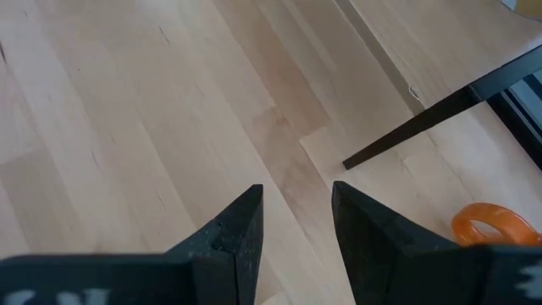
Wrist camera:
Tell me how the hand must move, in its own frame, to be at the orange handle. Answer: 201mm right / 92mm down / 100mm forward.
